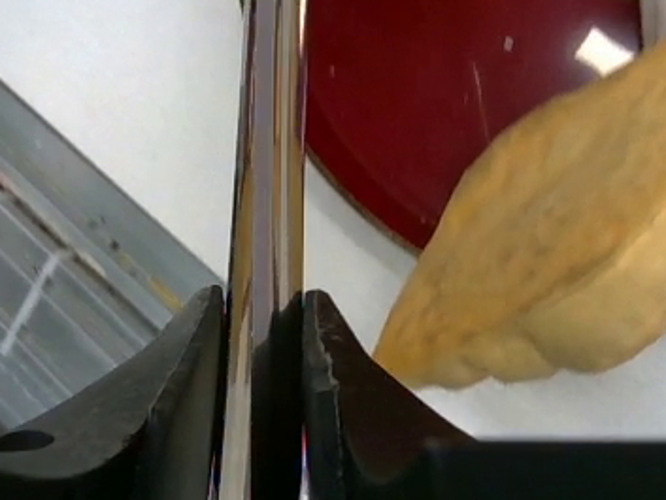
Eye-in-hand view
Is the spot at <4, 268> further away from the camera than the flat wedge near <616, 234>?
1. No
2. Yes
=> 2.
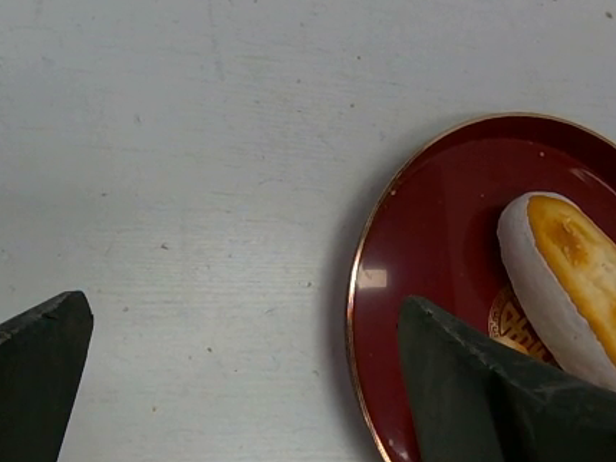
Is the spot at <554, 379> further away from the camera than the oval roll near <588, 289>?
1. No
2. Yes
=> 1.
